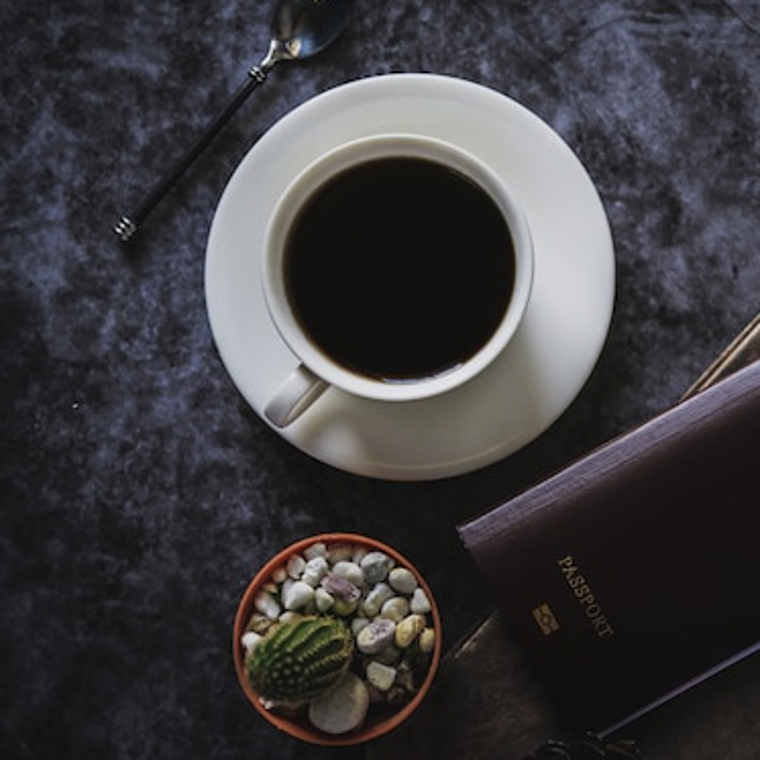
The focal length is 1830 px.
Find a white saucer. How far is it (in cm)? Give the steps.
Pixel: (526, 355)
Opposite edges: (261, 139), (567, 404)
Span in the image = sqrt((567 - 261)^2 + (404 - 139)^2) = 405 px
Actual span: about 14.3 cm
Depth = focal length * actual span / span in the image = 1830 * 14.3 / 405 = 64.6 cm
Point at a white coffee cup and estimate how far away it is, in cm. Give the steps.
Pixel: (394, 272)
Opposite edges: (265, 416), (490, 170)
Span in the image = sqrt((490 - 265)^2 + (416 - 170)^2) = 333 px
Actual span: about 11.6 cm
Depth = focal length * actual span / span in the image = 1830 * 11.6 / 333 = 63.7 cm
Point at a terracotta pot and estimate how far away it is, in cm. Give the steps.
Pixel: (377, 712)
Opposite edges: (296, 543), (363, 740)
Span in the image = sqrt((363 - 296)^2 + (740 - 543)^2) = 208 px
Actual span: about 7.4 cm
Depth = focal length * actual span / span in the image = 1830 * 7.4 / 208 = 65.1 cm
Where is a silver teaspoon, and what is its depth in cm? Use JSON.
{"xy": [288, 41], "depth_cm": 71.3}
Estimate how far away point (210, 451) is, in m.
0.71
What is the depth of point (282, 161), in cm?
64.5
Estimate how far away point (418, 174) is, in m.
0.63
